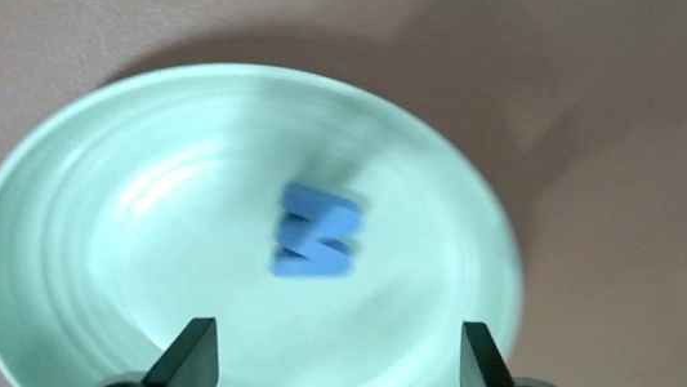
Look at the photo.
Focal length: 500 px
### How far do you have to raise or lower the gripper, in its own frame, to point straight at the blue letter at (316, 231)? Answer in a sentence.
Move 35 mm up.

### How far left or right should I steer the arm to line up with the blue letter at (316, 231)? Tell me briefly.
Something like 10 mm to the left.

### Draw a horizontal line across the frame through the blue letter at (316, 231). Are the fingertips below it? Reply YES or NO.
YES.

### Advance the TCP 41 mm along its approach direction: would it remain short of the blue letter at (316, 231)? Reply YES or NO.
NO

